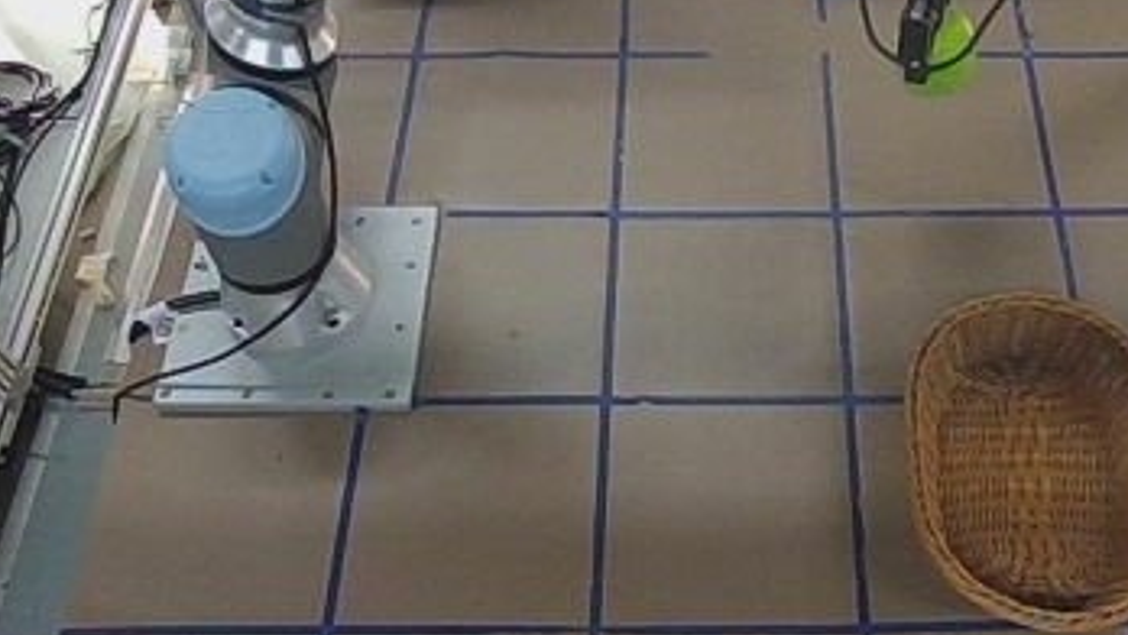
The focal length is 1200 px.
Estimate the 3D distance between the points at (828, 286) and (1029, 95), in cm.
37.2
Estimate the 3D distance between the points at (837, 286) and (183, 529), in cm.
68.5
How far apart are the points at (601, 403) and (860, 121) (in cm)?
47.2
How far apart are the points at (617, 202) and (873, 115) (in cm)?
31.8
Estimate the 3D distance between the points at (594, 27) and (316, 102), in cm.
45.8
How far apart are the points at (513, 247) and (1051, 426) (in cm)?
58.8
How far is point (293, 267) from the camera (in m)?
1.10
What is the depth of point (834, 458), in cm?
115.2
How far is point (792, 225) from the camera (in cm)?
129.6
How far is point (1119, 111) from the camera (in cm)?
137.6
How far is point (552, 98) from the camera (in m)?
1.39
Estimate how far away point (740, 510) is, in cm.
112.5
